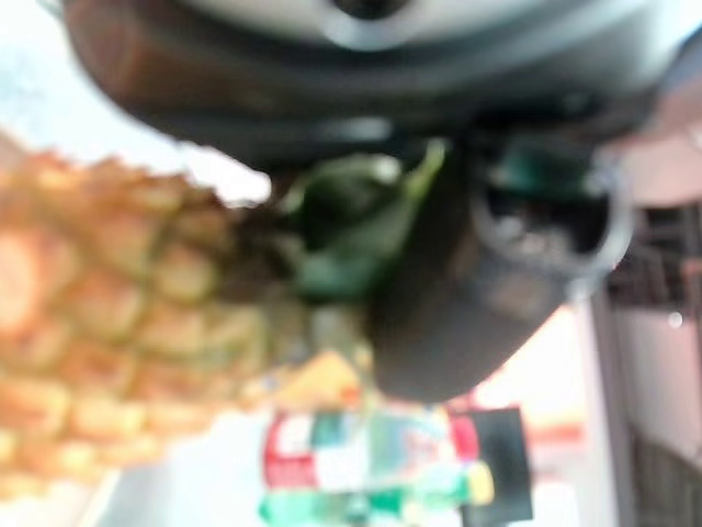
**Hey, which is nearer the camera, point 402,89 or point 403,316?
(a) point 403,316
(b) point 402,89**
b

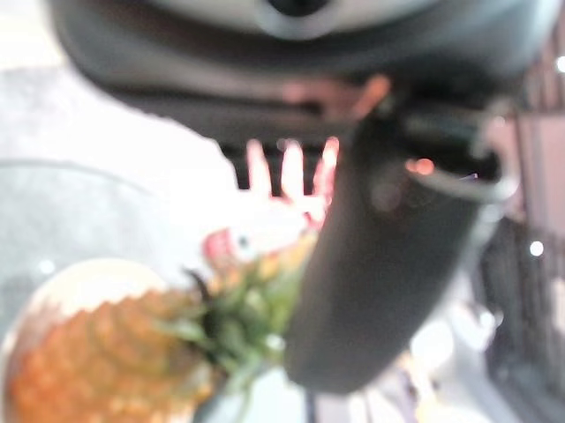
**Hey, which is nearer the camera, point 429,66 or point 321,133?
(a) point 429,66
(b) point 321,133**
a

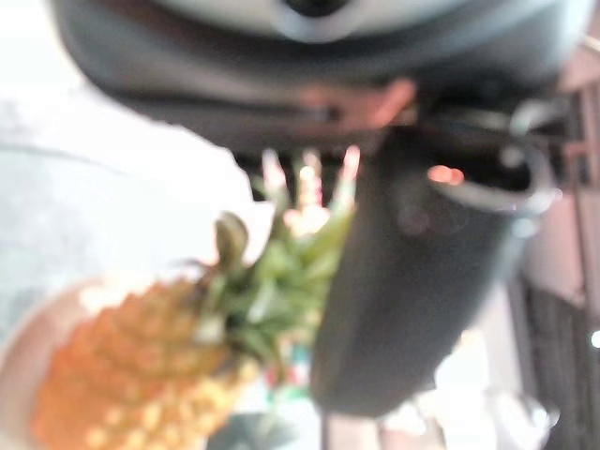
**Hey, which is nearer the camera, point 208,65 or point 363,186?
(a) point 363,186
(b) point 208,65**
b

